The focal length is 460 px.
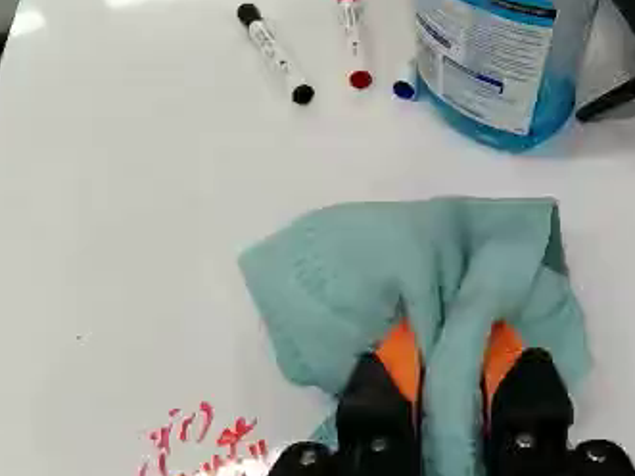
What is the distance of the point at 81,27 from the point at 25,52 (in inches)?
1.89

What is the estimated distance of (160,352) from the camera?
0.917 feet

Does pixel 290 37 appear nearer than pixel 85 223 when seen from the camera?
No

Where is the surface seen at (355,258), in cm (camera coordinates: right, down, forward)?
(1.5, 0.8, 17.7)

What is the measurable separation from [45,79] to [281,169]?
0.754 ft

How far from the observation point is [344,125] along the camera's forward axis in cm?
33.7

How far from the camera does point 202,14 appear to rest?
1.459ft

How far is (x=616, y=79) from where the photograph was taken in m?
0.301

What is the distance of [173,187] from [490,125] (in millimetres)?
212

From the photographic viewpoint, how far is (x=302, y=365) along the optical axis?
0.617 ft

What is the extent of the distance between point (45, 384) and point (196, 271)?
0.307ft

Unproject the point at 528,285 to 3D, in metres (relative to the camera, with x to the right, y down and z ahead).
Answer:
(0.072, 0.016, 0.147)

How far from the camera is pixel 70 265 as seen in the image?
32.8 centimetres

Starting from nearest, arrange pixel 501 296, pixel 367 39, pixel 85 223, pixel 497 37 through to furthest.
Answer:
pixel 501 296 < pixel 497 37 < pixel 85 223 < pixel 367 39

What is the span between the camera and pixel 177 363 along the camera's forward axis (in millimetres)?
273

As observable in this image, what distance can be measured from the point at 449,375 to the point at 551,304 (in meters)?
0.068

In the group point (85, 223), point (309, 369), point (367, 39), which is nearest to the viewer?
point (309, 369)

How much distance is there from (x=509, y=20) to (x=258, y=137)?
0.192 metres

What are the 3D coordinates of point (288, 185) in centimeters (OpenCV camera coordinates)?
(-1.6, -3.4, 32.0)

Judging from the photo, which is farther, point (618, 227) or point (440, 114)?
point (440, 114)

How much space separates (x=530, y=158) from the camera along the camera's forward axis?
0.283 m

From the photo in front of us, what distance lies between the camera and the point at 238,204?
32.2 centimetres
